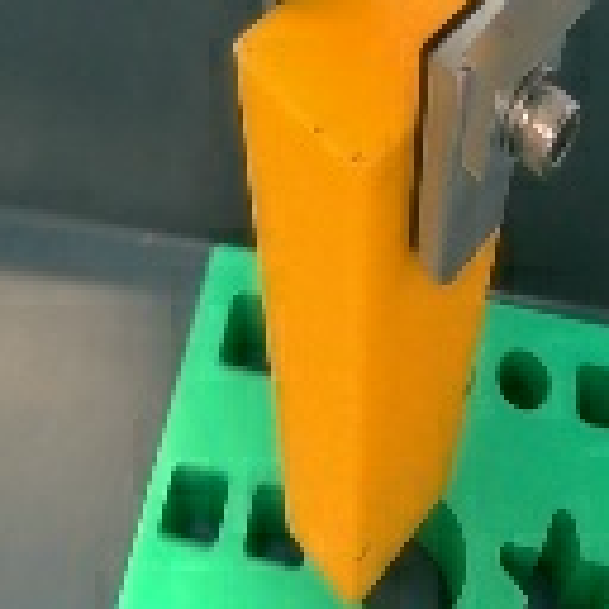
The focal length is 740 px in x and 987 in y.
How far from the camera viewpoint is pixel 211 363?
369mm

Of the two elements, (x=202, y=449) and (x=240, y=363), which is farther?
(x=240, y=363)

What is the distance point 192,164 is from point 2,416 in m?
0.15

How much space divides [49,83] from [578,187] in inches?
11.83

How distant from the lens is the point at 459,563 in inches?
13.26

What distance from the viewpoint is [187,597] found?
31.9 cm

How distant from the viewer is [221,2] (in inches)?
15.38

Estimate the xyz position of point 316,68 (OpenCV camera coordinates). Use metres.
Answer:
(0.002, -0.031, 0.128)

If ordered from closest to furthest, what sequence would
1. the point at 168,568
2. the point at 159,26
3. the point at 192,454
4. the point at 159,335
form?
the point at 168,568
the point at 192,454
the point at 159,26
the point at 159,335

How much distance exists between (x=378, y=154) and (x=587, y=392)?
0.954ft

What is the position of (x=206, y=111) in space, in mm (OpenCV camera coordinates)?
(-54, -81, 422)

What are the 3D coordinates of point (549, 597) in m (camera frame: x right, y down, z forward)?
(0.119, 0.106, 0.353)

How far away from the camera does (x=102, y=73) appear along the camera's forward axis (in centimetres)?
42.2

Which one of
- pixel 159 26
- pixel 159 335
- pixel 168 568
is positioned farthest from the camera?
pixel 159 335

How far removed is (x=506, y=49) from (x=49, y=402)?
1.172 feet

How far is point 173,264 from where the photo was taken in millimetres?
458

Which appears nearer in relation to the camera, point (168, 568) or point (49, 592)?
point (168, 568)

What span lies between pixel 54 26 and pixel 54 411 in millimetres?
159

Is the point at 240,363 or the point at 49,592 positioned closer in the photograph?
the point at 49,592

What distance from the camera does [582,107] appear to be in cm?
37.8

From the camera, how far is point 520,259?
1.429ft

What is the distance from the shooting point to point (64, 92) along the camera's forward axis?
1.414 ft

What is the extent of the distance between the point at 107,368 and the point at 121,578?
9.4 centimetres
